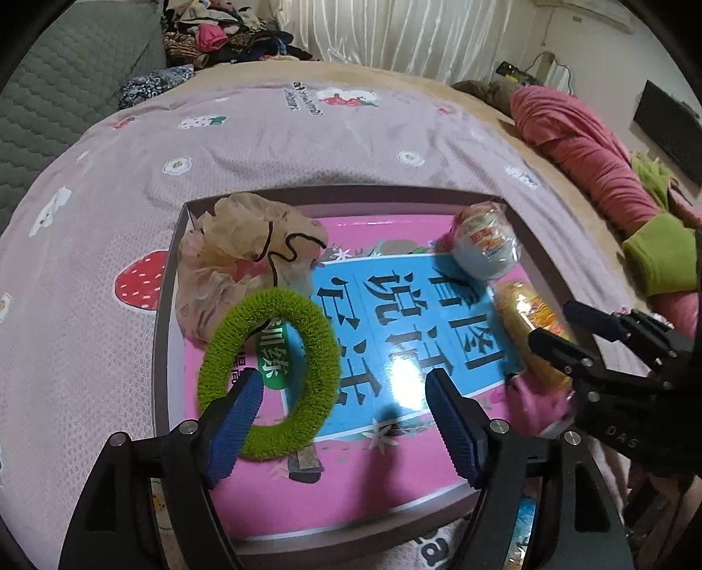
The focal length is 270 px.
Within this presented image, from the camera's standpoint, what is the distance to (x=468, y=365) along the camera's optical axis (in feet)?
0.53

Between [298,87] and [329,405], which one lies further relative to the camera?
[298,87]

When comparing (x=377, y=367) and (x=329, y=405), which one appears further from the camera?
(x=377, y=367)

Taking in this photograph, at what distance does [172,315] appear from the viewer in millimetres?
133

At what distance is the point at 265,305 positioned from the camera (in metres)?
0.12

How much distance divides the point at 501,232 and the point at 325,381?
0.515 ft

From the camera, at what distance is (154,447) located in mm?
61

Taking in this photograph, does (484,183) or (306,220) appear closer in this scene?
(306,220)

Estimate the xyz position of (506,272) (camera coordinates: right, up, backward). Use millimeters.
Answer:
(116, 20, -172)

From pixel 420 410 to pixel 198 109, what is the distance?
537mm

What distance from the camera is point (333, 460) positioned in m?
0.12

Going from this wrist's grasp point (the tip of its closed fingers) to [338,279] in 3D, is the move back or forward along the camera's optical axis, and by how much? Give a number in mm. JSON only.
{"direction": "forward", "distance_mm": 52}

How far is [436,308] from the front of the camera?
182 millimetres

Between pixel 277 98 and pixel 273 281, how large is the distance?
44.8cm

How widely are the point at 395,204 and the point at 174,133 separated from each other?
0.33 metres

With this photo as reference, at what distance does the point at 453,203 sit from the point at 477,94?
4.837 ft

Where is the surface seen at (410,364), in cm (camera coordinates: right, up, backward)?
(3.9, -3.8, -15.7)

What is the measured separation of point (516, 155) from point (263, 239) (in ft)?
1.83

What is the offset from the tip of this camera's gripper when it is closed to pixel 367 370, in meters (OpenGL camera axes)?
(0.012, -0.005, -0.021)

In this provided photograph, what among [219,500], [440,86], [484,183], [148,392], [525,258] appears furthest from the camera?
[440,86]

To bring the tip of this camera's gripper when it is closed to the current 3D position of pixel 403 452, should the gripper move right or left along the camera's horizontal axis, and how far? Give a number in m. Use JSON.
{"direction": "right", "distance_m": 0.031}

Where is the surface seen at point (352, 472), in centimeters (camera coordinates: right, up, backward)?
(0.3, -8.8, -11.9)

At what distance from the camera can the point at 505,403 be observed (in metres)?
0.15

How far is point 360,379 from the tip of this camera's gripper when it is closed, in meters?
0.02

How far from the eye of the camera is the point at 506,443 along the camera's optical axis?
61 mm

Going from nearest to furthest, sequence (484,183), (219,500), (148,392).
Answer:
(219,500) → (148,392) → (484,183)

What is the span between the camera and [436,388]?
0.10m
